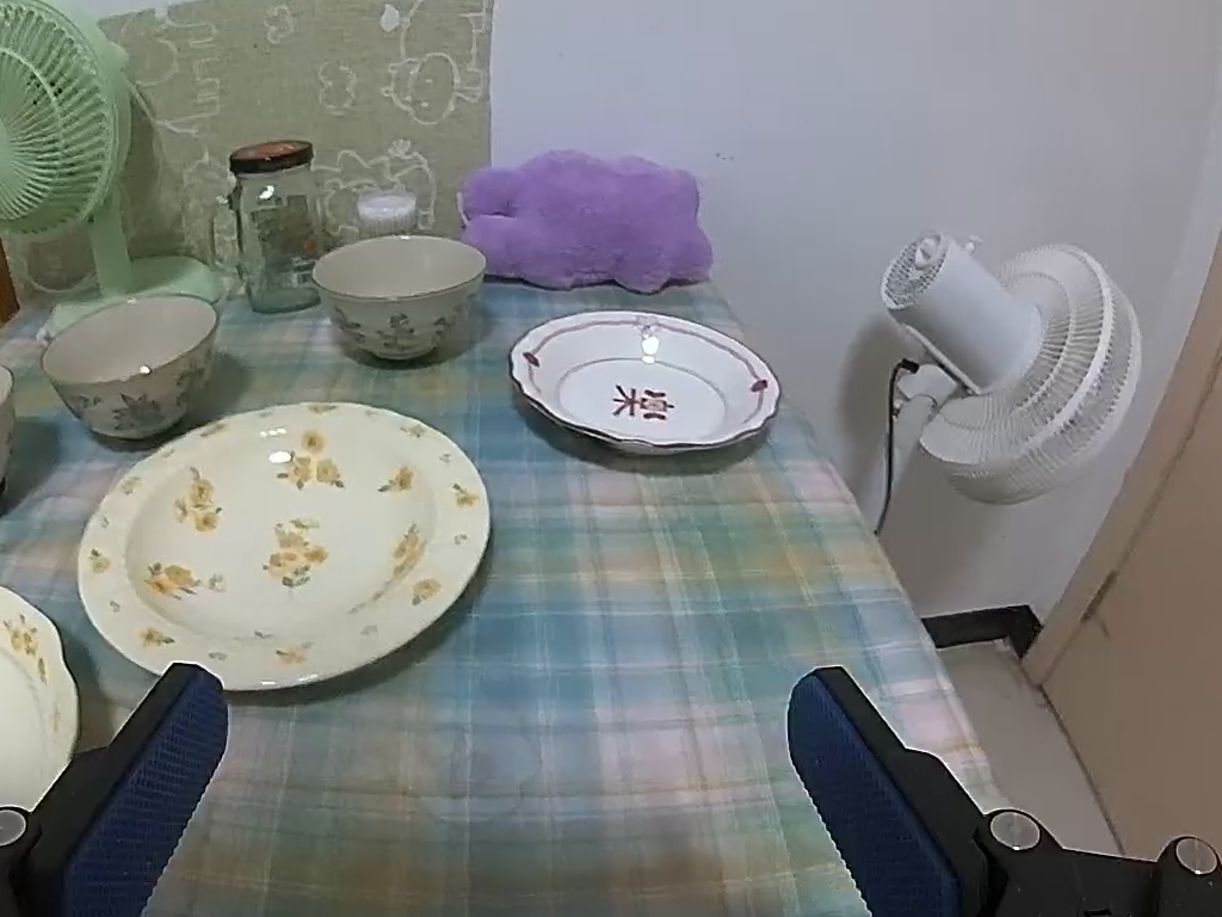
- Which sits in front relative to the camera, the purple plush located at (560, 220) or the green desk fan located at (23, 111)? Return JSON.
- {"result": "green desk fan"}
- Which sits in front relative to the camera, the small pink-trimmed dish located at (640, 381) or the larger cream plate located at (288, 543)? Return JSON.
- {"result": "larger cream plate"}
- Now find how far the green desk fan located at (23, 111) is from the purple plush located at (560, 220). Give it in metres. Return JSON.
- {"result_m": 0.454}
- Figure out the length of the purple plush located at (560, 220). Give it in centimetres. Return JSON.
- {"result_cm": 21.5}
